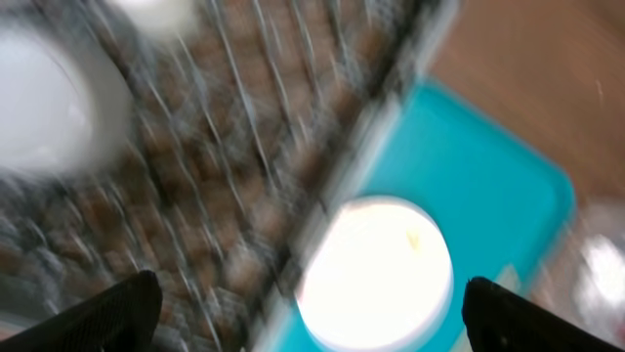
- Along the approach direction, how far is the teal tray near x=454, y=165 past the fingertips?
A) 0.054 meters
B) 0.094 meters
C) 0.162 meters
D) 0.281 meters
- D
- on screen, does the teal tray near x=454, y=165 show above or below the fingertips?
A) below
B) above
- B
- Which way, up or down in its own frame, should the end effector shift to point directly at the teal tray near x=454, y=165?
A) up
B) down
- B
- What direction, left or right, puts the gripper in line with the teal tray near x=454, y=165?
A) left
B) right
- B
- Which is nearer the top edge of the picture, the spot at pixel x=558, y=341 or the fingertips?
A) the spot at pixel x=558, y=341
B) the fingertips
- B
